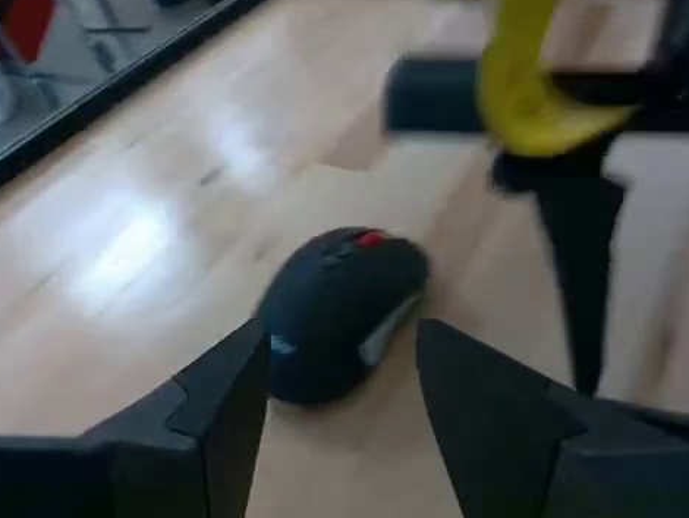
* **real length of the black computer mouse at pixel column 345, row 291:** 0.09 meters
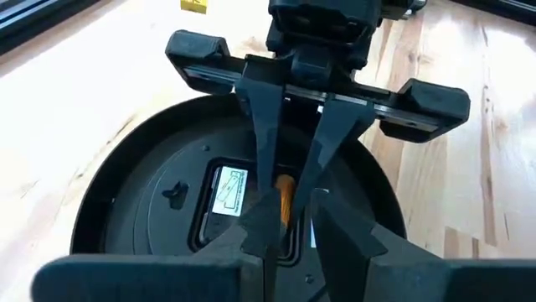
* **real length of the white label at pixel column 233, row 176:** 0.03 meters
